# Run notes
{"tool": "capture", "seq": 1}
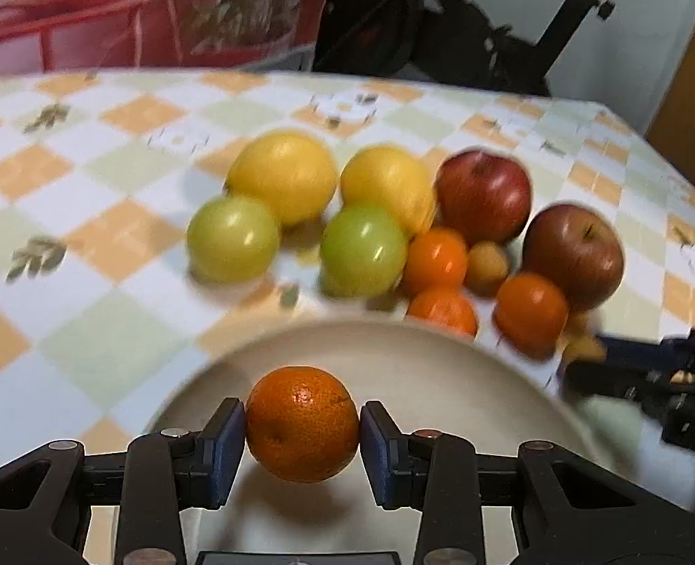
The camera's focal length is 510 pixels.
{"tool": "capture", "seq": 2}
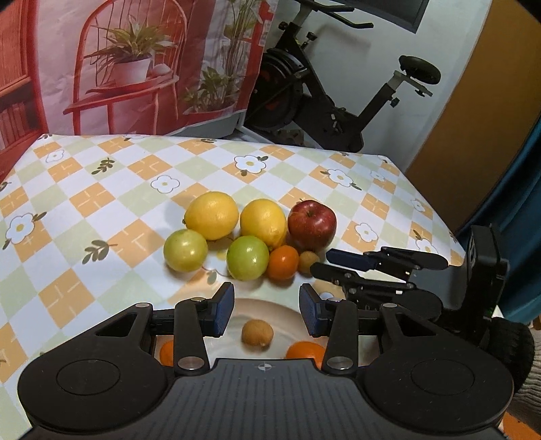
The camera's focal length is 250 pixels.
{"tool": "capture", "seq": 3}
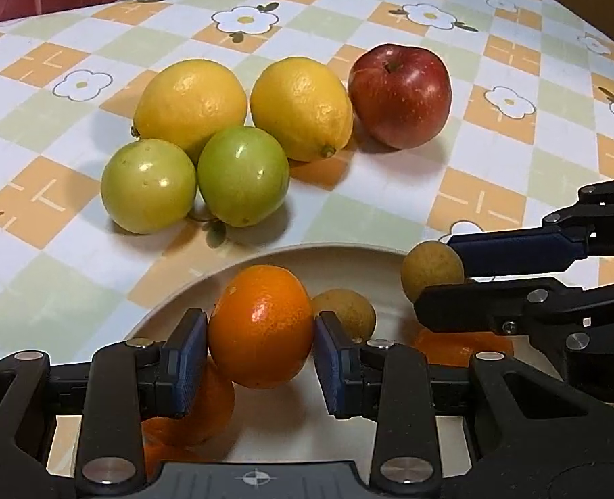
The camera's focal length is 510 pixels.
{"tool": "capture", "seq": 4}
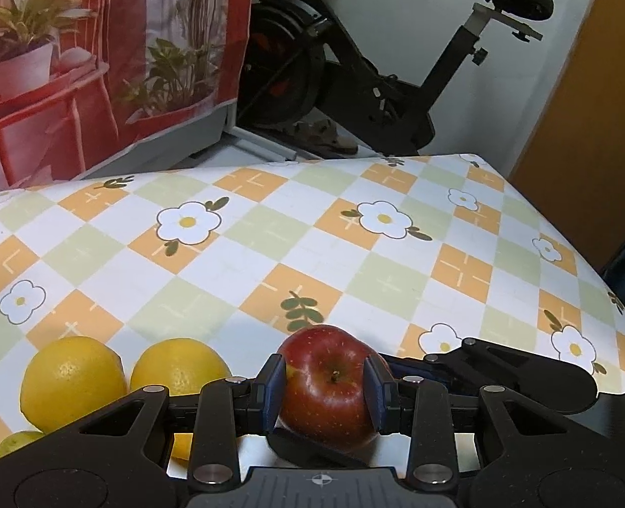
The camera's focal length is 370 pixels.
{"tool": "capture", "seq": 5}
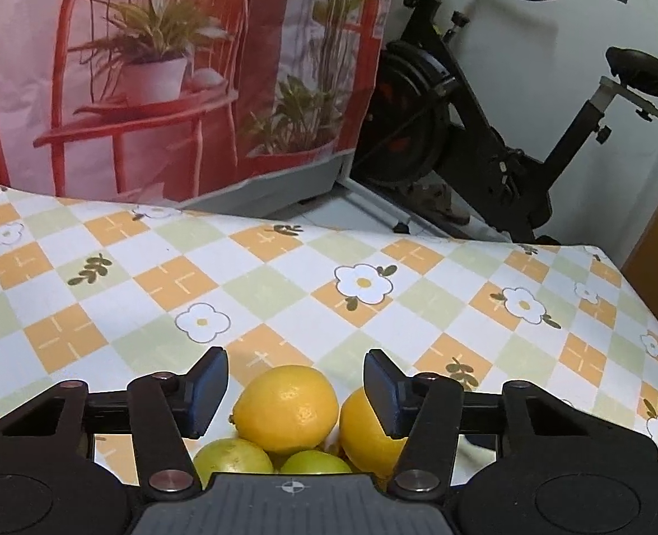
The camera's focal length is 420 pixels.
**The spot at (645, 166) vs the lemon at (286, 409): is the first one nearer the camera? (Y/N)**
N.

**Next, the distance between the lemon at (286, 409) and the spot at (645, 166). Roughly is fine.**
~138 cm.

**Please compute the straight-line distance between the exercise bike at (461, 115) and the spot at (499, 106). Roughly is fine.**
~25 cm.

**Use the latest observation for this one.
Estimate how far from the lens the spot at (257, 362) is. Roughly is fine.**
~30 cm.

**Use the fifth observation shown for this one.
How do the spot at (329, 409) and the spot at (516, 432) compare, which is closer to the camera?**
The spot at (516, 432).

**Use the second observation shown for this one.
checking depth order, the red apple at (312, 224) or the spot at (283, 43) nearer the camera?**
The red apple at (312, 224).

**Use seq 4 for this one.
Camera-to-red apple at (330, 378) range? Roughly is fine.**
~15 cm.

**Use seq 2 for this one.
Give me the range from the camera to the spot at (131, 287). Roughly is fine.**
~24 cm.

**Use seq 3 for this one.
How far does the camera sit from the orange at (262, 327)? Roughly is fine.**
~15 cm.

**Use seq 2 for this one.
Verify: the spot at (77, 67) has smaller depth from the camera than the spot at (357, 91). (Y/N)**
Y.

